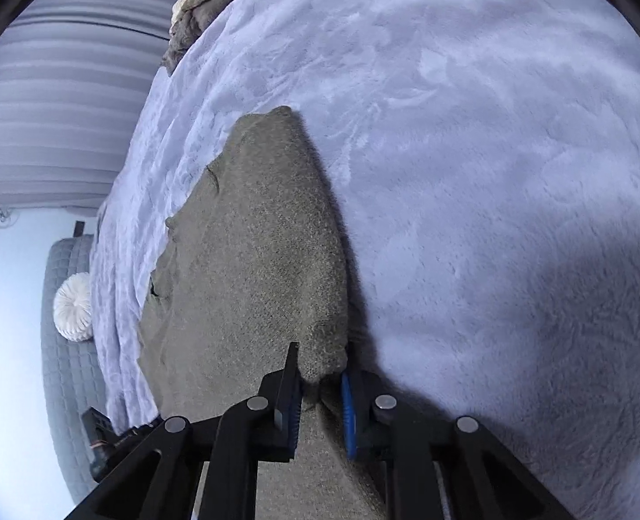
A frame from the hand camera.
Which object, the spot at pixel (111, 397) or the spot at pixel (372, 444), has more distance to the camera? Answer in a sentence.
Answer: The spot at pixel (111, 397) is further away.
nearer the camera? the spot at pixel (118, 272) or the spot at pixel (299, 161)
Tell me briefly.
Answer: The spot at pixel (299, 161), it seems.
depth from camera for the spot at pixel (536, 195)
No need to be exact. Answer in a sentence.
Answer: It's about 69 mm away.
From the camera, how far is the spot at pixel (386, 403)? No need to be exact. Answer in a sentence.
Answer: I'd say 73 mm.
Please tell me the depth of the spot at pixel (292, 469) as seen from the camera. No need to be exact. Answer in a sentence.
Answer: The depth is 116 mm.
